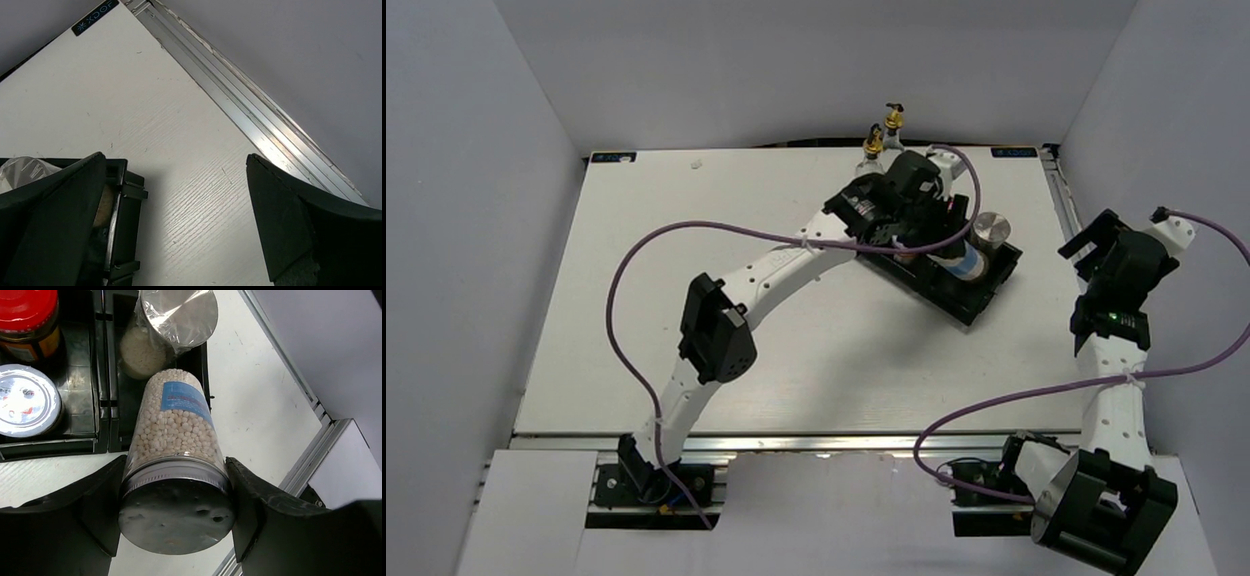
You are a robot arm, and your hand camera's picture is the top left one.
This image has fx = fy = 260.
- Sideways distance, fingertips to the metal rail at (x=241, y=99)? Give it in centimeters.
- Right by 8.8 cm.
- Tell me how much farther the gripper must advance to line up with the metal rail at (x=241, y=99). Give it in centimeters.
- 21.0 cm.
